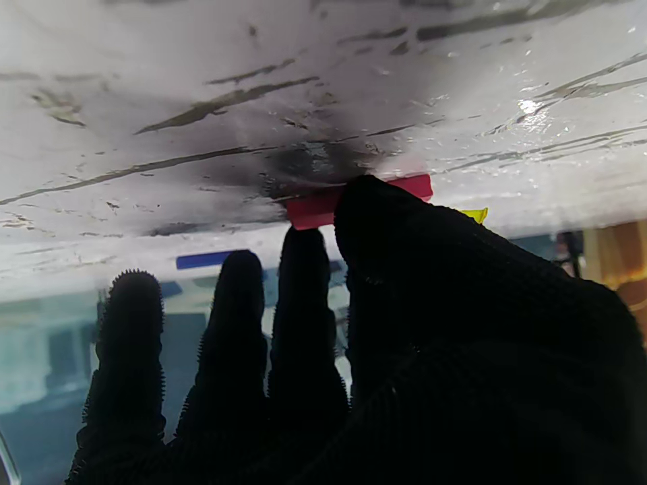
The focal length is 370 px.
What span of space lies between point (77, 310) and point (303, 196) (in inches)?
21.91

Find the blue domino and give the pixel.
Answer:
(209, 259)

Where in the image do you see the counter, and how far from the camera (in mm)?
[95, 101], 43 mm

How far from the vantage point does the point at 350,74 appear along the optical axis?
0.05m

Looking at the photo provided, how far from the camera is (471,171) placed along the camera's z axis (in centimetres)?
10.9

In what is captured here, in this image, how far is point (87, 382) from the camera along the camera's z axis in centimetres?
49.7

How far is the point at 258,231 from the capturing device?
15.5 centimetres

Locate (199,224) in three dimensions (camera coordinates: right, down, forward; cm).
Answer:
(-4.2, -0.6, 12.5)

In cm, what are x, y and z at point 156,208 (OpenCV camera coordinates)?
(-4.4, -0.9, 9.5)

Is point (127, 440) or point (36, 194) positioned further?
point (127, 440)

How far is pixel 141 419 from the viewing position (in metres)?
0.10

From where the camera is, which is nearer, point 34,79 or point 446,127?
point 34,79

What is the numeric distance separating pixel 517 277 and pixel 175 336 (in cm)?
59.4

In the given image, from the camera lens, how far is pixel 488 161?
0.10 meters

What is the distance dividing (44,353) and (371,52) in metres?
0.61

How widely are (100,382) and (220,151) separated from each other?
0.09 meters

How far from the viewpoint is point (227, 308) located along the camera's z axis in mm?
120

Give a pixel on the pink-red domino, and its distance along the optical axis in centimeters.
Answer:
(313, 210), 10.5 centimeters

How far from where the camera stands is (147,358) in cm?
11.5

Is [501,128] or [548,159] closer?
[501,128]
